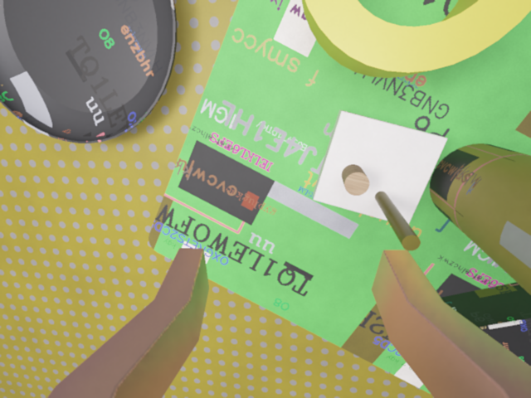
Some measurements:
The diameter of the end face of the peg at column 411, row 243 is 8 mm.
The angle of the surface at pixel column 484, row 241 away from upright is 1 deg.
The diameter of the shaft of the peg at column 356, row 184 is 14 mm.
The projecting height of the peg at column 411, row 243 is 68 mm.
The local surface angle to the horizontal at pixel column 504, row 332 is 0 deg.
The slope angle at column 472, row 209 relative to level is 90 deg.
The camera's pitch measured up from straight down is 21 deg.
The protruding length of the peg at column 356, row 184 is 23 mm.
